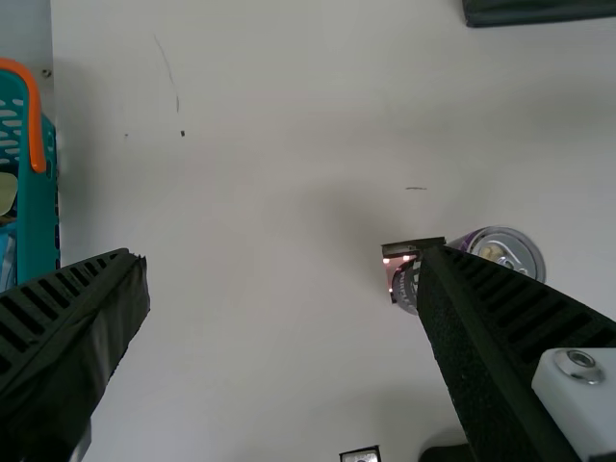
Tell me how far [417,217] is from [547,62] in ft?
0.894

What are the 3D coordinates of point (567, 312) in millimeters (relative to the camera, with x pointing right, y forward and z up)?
(56, 81, -19)

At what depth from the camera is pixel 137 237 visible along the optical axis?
0.370 meters

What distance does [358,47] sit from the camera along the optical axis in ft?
1.453

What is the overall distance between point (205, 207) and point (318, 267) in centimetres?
13.0

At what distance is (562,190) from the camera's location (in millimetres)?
423

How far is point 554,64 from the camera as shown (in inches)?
18.18

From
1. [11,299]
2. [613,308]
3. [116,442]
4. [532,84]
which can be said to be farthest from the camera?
[532,84]

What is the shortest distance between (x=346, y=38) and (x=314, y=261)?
270 mm

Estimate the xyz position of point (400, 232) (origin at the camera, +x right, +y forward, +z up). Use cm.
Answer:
(9.7, 39.5, -0.8)

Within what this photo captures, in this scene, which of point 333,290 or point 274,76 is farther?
point 274,76

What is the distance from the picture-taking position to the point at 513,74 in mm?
453

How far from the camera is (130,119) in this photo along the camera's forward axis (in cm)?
39.7

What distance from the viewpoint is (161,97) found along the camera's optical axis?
0.406 m

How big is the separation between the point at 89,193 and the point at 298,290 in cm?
23.2

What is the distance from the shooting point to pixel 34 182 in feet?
1.051

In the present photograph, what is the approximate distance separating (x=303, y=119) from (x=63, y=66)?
26.8 cm

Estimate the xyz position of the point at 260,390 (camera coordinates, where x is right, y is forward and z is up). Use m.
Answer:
(-0.044, 0.348, -0.154)

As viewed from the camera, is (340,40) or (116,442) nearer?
(116,442)

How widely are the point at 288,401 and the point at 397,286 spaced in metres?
0.151

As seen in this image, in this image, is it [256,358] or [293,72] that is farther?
[293,72]

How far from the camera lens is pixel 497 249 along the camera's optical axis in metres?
0.240

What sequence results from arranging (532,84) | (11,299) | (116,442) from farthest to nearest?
(532,84), (116,442), (11,299)
